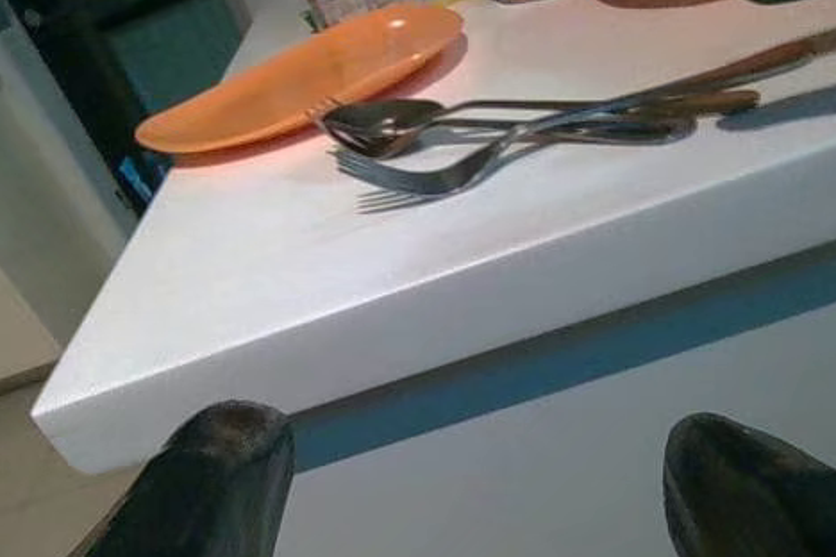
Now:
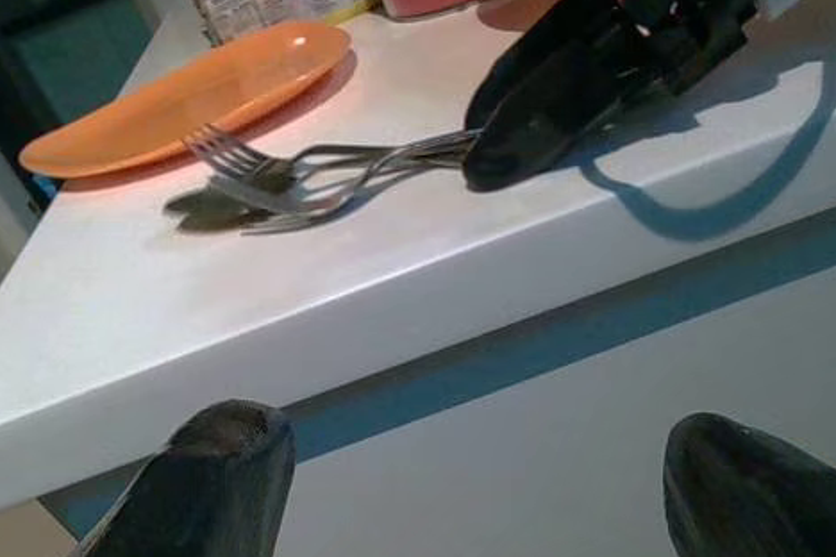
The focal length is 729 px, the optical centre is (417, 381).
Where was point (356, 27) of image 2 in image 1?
[464, 10]
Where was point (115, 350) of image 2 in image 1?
[243, 315]
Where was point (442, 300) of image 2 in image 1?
[581, 272]
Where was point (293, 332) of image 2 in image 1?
[427, 301]
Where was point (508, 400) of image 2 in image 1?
[634, 382]
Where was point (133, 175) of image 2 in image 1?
[245, 152]
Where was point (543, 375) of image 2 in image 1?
[675, 357]
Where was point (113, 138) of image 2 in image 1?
[221, 118]
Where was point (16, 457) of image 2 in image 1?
[146, 416]
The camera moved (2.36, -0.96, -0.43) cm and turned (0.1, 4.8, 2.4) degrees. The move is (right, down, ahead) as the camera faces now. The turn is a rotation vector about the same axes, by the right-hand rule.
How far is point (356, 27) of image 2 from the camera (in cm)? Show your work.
Match in image 1: (464, 10)
Lens distortion: small
With the camera's turn undone = (464, 10) rotated by (-0.1, -4.8, -2.4) degrees = (387, 12)
Parallax in x = 387 − 356 = 31 px
Pixels from centre = 387 − 417 = -30 px
Depth = (focal length × move right − pixels from centre × move ahead) ÷ parallax = (729 × 2.36 − (-30) × (-0.43)) ÷ 31 = (1720.44 − 12.9) ÷ 31 = 1707.54 ÷ 31 = 55.1 cm
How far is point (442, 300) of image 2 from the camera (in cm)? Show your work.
Match in image 1: (581, 272)
Lens distortion: small
With the camera's turn undone = (581, 272) rotated by (-0.1, -4.8, -2.4) degrees = (513, 270)
Parallax in x = 513 − 442 = 71 px
Pixels from centre = 513 − 417 = 96 px
Depth = (focal length × move right − pixels from centre × move ahead) ÷ parallax = (729 × 2.36 − 96 × (-0.43)) ÷ 71 = (1720.44 − (-41.28)) ÷ 71 = 1761.72 ÷ 71 = 24.8 cm
